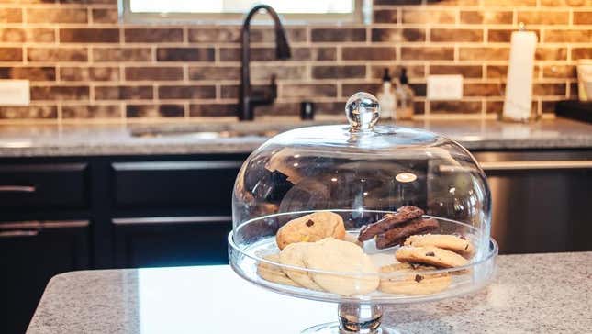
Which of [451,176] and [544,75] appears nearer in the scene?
[451,176]

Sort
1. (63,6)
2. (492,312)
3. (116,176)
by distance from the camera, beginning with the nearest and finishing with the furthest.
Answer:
(492,312)
(116,176)
(63,6)

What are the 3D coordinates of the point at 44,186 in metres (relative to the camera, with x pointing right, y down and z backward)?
(-0.77, 0.06, -2.65)

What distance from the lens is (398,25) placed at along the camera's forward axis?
3.41 metres

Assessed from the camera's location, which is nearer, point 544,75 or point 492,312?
point 492,312

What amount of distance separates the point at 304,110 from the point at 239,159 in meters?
0.69

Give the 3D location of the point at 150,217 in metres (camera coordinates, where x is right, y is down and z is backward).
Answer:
(-0.46, 0.16, -2.71)

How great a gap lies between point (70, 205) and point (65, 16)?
0.89 m

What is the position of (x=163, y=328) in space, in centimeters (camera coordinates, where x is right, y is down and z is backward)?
(-18, 22, -117)

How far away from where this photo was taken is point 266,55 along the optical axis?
11.0 ft

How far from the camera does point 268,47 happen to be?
11.0 ft

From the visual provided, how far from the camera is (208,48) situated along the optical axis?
3318mm

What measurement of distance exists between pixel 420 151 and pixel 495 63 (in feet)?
7.95

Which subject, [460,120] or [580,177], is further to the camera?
[460,120]

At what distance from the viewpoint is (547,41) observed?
3.49 metres

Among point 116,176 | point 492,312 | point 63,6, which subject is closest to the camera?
point 492,312

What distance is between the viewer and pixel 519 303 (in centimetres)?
129

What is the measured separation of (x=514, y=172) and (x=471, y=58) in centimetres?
81

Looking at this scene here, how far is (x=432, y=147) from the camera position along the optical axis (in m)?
1.20

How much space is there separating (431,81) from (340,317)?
245 centimetres

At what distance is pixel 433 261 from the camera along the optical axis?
985 mm

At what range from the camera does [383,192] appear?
4.01 feet

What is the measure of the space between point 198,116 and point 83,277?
77.5 inches
